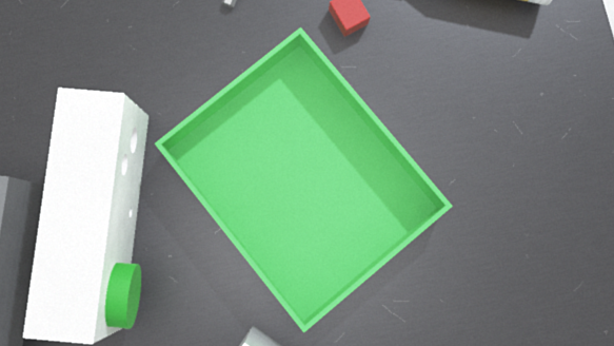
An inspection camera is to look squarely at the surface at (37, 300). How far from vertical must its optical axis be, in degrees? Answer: 0 deg
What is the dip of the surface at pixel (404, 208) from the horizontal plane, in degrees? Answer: 0 deg
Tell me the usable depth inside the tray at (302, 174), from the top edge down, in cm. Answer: 3.5 centimeters
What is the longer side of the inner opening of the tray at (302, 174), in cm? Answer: 15.9 centimeters
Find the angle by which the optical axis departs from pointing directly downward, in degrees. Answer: 5 deg
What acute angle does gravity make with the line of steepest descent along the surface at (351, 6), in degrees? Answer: 90 deg
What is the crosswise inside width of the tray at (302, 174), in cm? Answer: 12.7 centimeters
